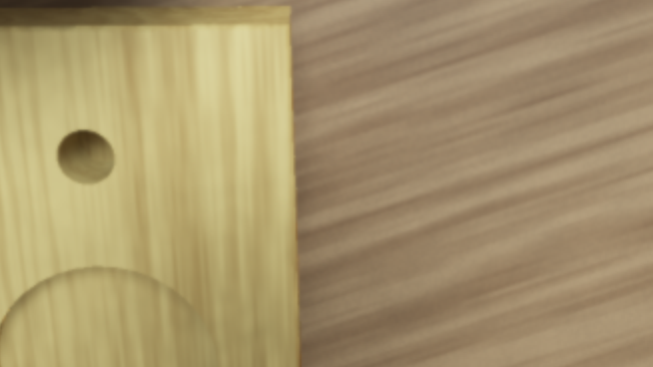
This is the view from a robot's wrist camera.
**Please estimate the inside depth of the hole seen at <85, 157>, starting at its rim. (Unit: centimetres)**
1.2 centimeters

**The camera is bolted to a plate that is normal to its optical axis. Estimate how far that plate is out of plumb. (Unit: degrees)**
74°

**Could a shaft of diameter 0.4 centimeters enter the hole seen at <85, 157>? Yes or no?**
Yes

